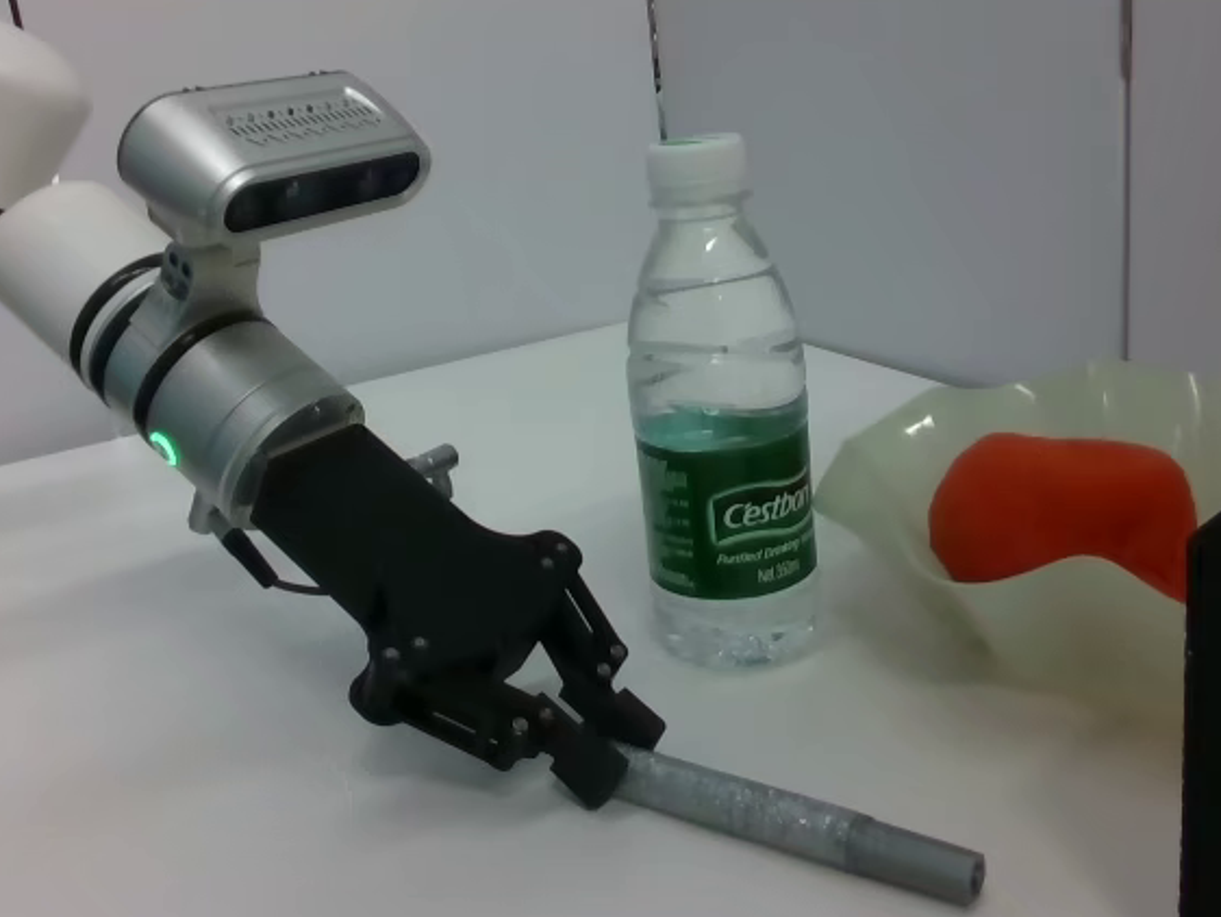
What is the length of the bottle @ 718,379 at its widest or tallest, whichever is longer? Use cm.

17.5

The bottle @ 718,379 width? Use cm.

5.7

